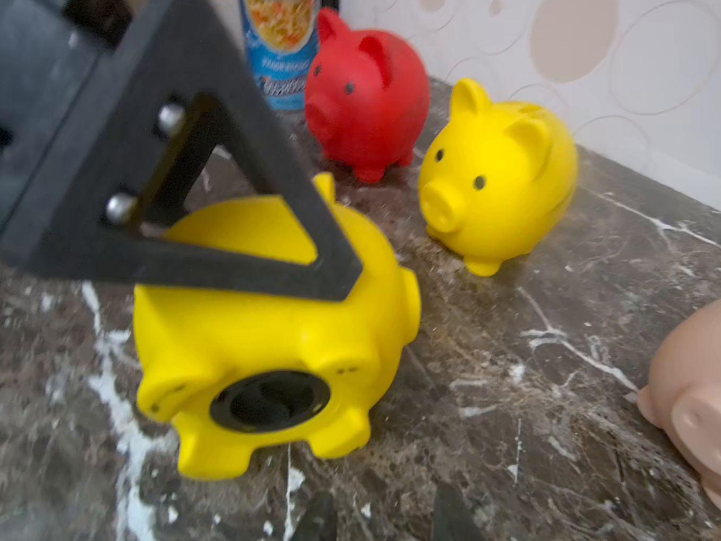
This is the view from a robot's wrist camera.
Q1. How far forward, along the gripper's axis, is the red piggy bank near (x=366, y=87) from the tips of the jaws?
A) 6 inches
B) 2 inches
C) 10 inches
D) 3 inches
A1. C

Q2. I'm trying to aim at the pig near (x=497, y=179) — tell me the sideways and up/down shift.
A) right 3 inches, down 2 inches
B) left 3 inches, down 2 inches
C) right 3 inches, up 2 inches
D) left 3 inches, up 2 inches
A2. C

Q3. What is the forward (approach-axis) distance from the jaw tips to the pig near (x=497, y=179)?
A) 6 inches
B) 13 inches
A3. A

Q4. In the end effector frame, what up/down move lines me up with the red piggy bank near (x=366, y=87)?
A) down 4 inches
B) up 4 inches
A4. B

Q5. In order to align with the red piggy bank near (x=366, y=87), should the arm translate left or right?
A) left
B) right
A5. A

